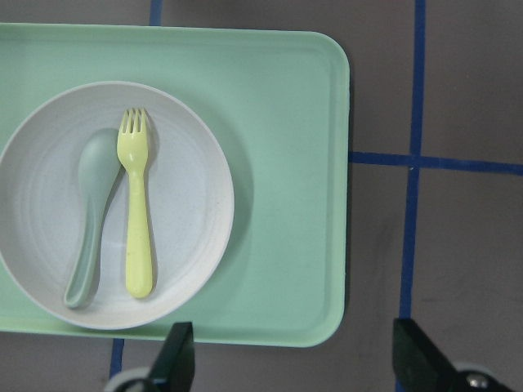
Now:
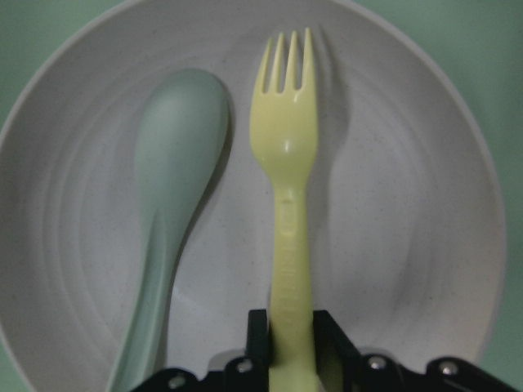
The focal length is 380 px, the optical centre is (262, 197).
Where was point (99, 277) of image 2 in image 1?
[62, 236]
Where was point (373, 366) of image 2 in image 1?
on the gripper
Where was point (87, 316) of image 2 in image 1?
[57, 257]
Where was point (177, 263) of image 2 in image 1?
[102, 223]
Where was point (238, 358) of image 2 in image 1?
on the gripper
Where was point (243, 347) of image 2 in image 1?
on the gripper
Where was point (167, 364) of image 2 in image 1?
[102, 278]
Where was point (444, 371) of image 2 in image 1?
on the gripper
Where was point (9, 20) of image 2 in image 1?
out of view
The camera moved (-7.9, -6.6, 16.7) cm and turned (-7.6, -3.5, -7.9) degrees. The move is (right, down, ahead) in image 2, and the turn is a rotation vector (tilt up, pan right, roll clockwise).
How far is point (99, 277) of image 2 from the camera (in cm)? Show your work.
Match in image 1: (62, 236)
Lens distortion: small
Corrected for the turn = (62, 236) rotated by (7.6, 3.5, 7.9) degrees = (91, 160)
Shift in y = 160 - 277 = -117 px
Pixels from centre = 160 - 197 = -37 px
Depth = (focal length · move down - pixels from centre · move ahead) / shift = (380 · (-6.6) - (-37) · 16.7) / (-117) = (-2508 - (-617.9)) / (-117) = -1890.1 / (-117) = 16.2 cm
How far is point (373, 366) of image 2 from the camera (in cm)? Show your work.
Match in image 1: it moves with the camera, so can't triangulate
Depth by eye ≈ 11.0 cm
